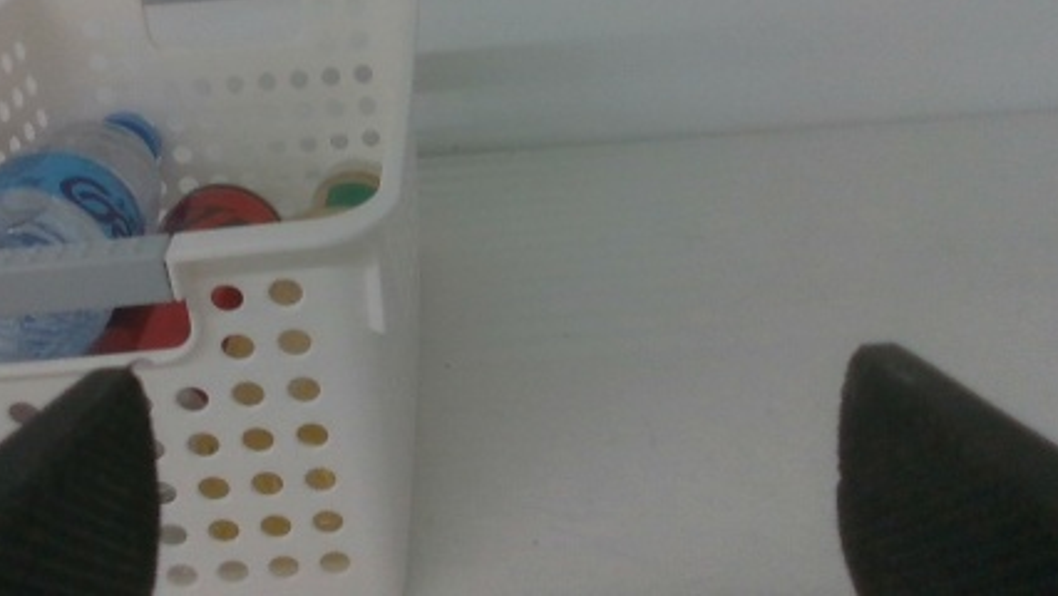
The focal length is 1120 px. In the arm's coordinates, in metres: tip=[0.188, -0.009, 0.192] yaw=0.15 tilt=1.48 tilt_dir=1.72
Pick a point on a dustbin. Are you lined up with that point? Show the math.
Dustbin: at (299, 321)
Spot straight below the gripper: below the image
Error right in the image ≈ -0.046 m
Error up in the image ≈ 0.132 m
Image right, in the arm's axes = (cos(yaw), sin(yaw)) = (cos(0.15), sin(0.15)) = (0.989, 0.149)
Image up, in the arm's axes = (-sin(yaw), cos(yaw)) = (-0.149, 0.989)
Move = error right × image right + error up × image up = -0.046 × (0.989, 0.149) + 0.132 × (-0.149, 0.989) = (-0.065, 0.124) m
Goal = tip + move = (0.188, -0.009) + (-0.065, 0.124) = (0.123, 0.115) m
Length of the move = √((-0.065)² + 0.124²) = 0.140 m
Lined up (within 0.02 m)? 0.140 ≥ 0.02, so no
